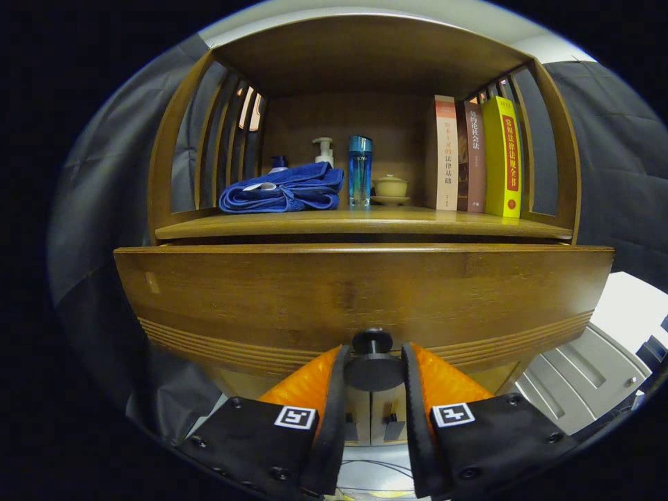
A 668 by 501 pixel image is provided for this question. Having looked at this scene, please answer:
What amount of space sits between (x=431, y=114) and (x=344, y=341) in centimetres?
48.2

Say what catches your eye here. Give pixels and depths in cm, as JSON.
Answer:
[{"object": "folded blue towel", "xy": [284, 191], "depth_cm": 29.3}, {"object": "small lidded cup", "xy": [390, 188], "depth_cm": 44.6}, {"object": "white pump bottle", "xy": [323, 151], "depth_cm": 48.0}, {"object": "countertop", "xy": [366, 224], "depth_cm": 19.8}, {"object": "tall blue bottle", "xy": [360, 170], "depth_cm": 46.6}]

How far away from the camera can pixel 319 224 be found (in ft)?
0.659

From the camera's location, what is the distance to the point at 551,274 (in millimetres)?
116

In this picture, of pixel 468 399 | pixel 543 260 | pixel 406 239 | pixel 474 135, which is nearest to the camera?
pixel 468 399

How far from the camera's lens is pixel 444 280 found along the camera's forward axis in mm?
128

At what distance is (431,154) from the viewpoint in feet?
1.291

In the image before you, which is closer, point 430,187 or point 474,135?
point 474,135

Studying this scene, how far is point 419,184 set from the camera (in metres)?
0.509

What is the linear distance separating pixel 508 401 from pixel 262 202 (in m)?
0.342

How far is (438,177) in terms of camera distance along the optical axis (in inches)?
13.85

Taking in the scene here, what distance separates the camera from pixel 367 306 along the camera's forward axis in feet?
0.455

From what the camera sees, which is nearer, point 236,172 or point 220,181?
point 220,181

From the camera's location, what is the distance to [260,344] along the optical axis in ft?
0.518

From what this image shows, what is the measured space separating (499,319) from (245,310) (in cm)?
19.0

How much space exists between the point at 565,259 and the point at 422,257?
0.135 m

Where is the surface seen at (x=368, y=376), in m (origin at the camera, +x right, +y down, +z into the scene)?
(0.017, 0.083, 0.112)

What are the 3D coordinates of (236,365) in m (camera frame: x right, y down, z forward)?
(-0.091, 0.111, 0.161)
